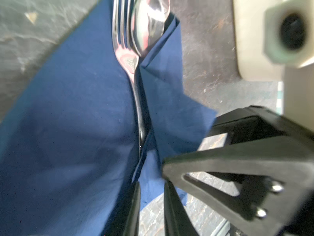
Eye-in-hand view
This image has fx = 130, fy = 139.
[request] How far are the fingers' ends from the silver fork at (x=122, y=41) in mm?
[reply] 110 millimeters
